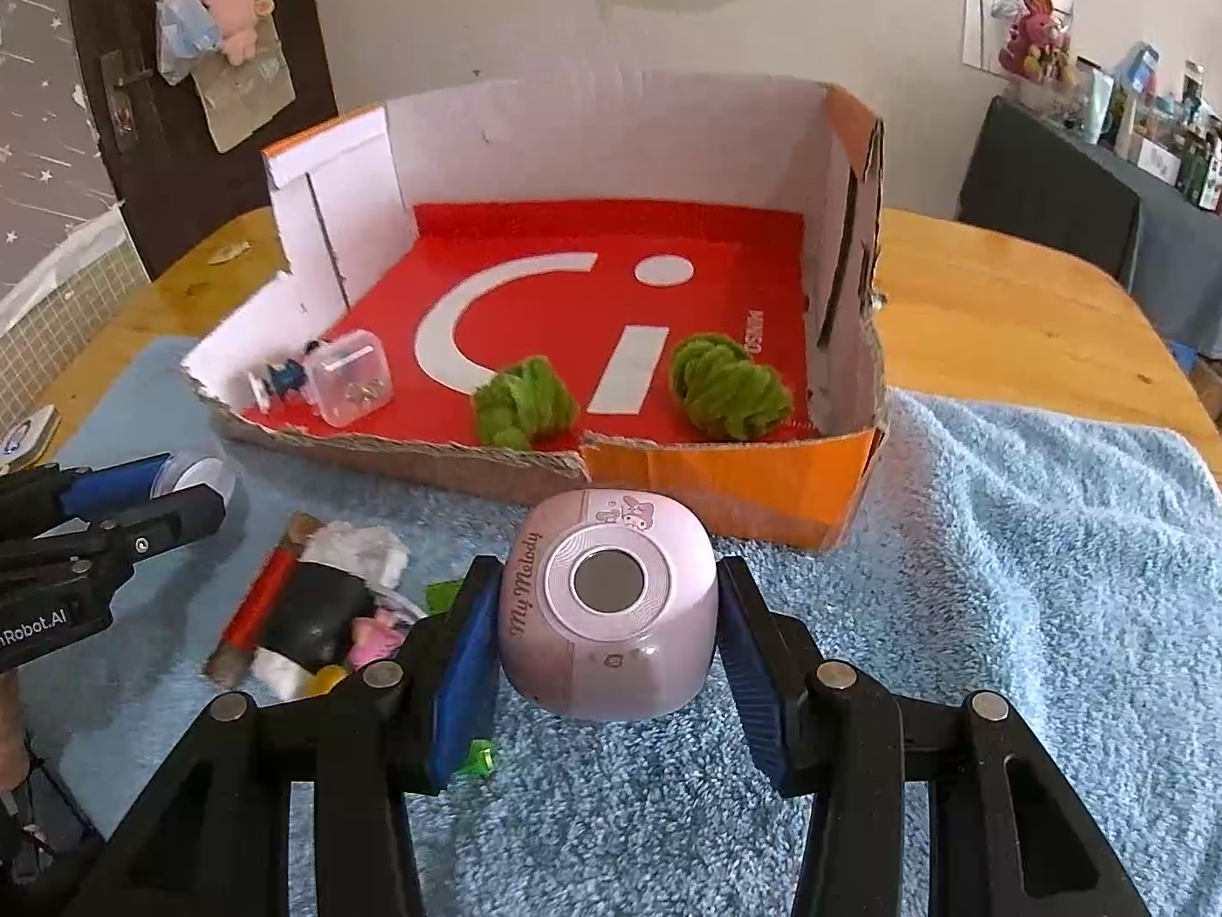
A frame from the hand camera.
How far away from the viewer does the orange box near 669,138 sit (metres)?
~0.26 m
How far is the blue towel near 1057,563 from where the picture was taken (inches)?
~5 in
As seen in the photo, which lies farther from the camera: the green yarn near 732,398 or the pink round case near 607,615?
the green yarn
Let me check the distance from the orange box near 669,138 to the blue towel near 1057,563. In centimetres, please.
~27 cm
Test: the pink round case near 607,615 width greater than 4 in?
no
